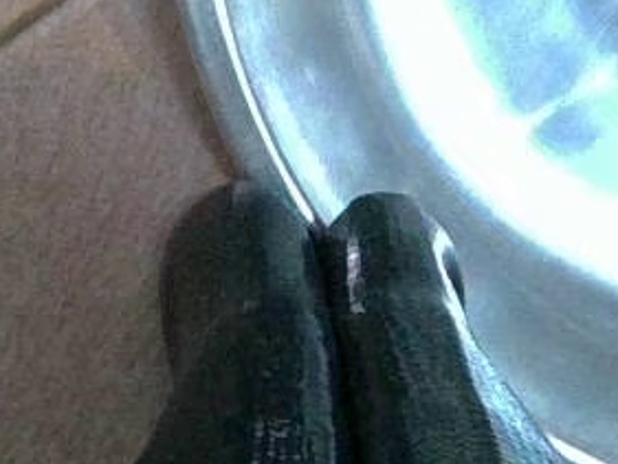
distance from camera to the spot at pixel (x=616, y=326)? Report lengths in millimeters. No need to be exact. 120 millimetres.
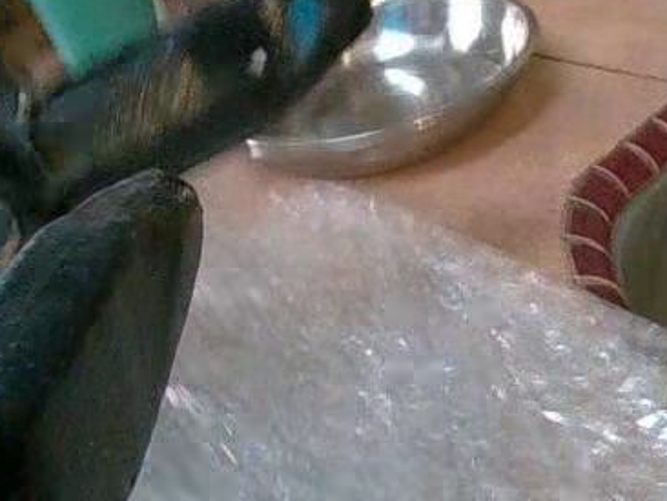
distance from camera to the spot at pixel (x=150, y=82)? Report lengths in millimeters. No need to be exact. 152 millimetres.
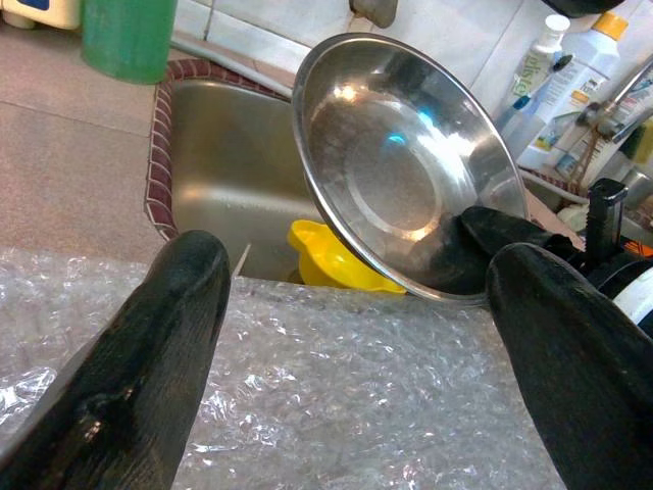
distance from camera to the spot at pixel (x=340, y=459)? Report lengths in millimeters. No need to be exact. 136 millimetres.
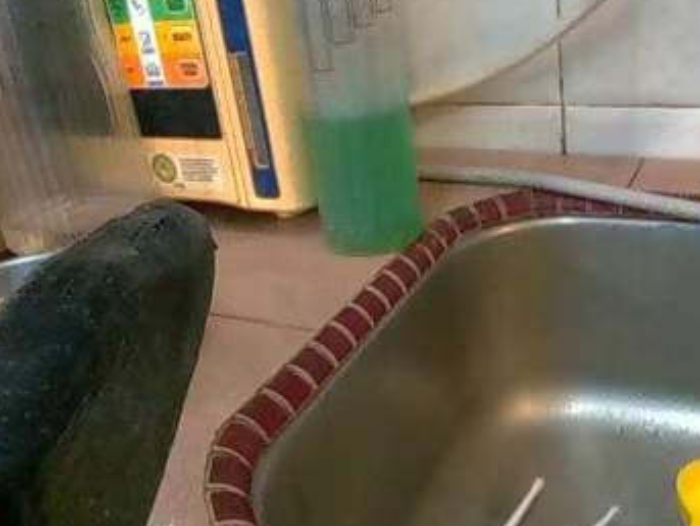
distance from camera to the spot at pixel (x=496, y=54)? Report lengths in millimeters. No need to be exact. 573 millimetres.
